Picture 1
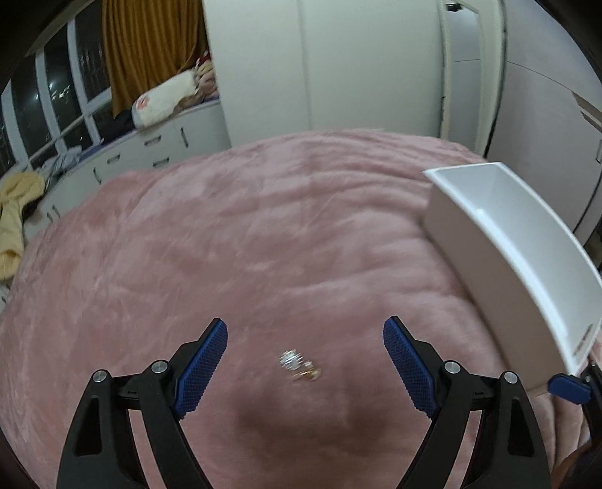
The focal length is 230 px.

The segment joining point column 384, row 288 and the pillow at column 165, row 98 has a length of 56 inches.
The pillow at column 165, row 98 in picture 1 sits 35 inches from the camera.
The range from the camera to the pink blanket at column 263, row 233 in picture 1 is 13 inches.
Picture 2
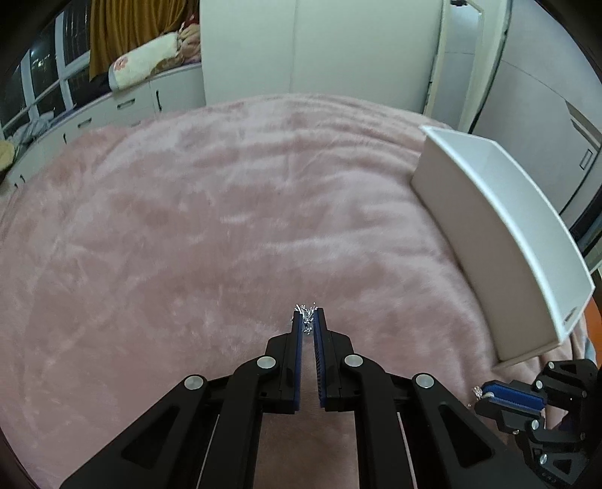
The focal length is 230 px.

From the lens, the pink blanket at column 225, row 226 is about 9 inches away.
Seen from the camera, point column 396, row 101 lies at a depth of 41 inches.
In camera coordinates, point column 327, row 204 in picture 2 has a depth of 10 inches.
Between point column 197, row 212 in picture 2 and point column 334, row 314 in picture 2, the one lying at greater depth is point column 197, row 212 in picture 2.
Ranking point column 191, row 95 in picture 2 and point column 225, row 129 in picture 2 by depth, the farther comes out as point column 191, row 95 in picture 2.
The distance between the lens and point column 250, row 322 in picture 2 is 7 inches.
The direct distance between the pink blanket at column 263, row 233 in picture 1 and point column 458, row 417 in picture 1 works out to 12 inches.
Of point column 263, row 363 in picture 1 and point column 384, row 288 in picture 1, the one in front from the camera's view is point column 263, row 363 in picture 1.
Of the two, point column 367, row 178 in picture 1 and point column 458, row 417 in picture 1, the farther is point column 367, row 178 in picture 1.
